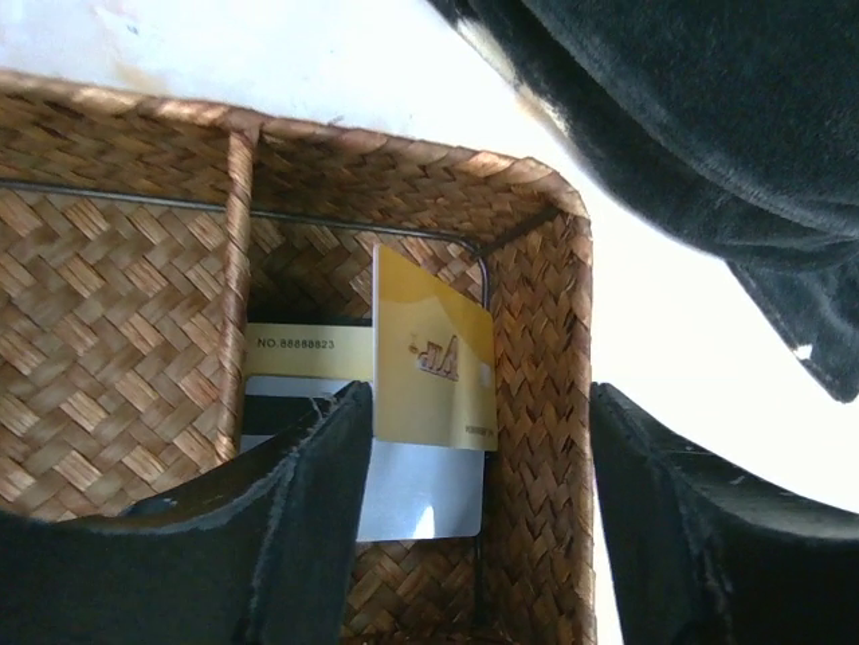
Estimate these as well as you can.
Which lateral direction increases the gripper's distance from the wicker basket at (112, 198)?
Right
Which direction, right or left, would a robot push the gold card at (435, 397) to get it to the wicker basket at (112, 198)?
Left
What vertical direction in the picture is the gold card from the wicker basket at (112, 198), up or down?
Down
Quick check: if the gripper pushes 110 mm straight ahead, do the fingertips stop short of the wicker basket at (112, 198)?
No
